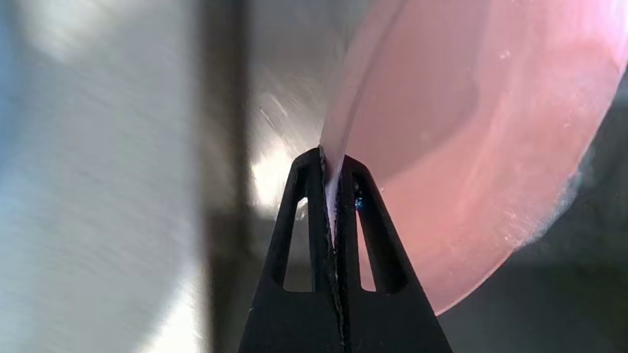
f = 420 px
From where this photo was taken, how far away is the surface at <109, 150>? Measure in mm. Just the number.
230
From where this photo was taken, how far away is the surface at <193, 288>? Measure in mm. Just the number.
260
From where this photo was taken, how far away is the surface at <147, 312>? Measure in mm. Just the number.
259
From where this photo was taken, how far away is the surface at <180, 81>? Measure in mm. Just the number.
226
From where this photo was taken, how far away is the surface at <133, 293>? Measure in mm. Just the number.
255
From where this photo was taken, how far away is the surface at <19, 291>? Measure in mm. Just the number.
244
